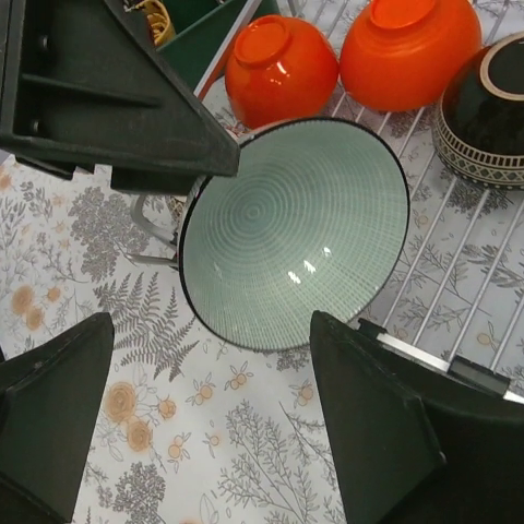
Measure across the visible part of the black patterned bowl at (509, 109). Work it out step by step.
True size: about 9.2 cm
Edge pixels: (498, 42), (498, 186)
Apparent size = 186 - 42 = 144 px
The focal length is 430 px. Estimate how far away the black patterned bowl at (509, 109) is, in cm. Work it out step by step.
Depth = focal length * true size / apparent size = 430 * 9.2 / 144 = 27.5 cm
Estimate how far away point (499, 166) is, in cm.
28.1
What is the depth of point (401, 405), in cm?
7.6
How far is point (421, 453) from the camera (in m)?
0.069
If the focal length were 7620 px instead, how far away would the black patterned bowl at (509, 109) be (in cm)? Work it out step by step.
Depth = focal length * true size / apparent size = 7620 * 9.2 / 144 = 486.8 cm
